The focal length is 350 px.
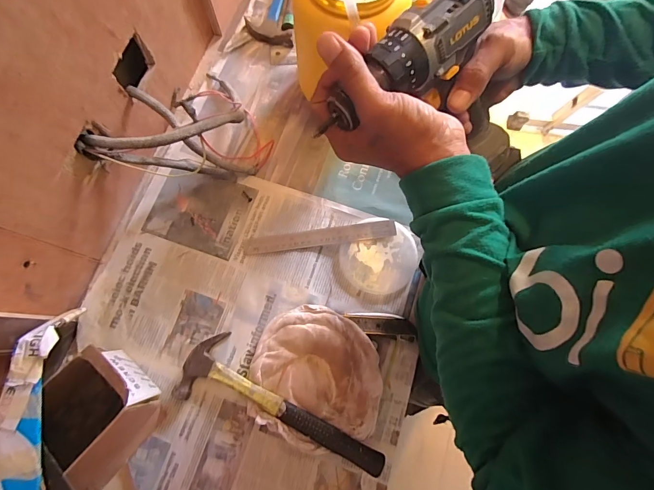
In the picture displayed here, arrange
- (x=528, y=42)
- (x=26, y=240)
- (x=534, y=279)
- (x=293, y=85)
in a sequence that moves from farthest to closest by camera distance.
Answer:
(x=293, y=85)
(x=26, y=240)
(x=528, y=42)
(x=534, y=279)

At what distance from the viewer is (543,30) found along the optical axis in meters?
0.323

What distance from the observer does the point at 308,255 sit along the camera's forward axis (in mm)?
550

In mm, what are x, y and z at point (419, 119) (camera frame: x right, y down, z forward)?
(67, -91, 255)

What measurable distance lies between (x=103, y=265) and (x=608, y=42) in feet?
2.215

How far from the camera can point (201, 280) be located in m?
0.537

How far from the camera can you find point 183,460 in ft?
1.557

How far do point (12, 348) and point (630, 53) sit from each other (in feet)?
2.317

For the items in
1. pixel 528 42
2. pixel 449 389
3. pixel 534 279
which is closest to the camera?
pixel 534 279

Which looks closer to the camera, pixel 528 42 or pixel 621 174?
pixel 621 174

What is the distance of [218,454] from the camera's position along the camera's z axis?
18.87 inches

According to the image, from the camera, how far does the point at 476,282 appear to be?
0.257 metres

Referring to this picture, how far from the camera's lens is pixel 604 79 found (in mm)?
343

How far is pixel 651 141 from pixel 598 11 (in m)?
0.195

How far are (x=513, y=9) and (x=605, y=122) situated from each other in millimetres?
1678

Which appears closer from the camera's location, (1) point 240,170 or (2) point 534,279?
(2) point 534,279

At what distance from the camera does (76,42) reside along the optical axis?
1.288 feet

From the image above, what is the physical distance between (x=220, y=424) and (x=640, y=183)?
51.9cm

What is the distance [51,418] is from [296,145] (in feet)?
1.756

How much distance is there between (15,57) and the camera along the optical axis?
0.335 metres

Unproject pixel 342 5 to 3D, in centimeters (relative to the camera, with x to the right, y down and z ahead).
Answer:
(1.9, -28.9, 41.6)

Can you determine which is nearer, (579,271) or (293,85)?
(579,271)

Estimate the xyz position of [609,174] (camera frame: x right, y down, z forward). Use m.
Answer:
(0.175, -0.044, 0.220)
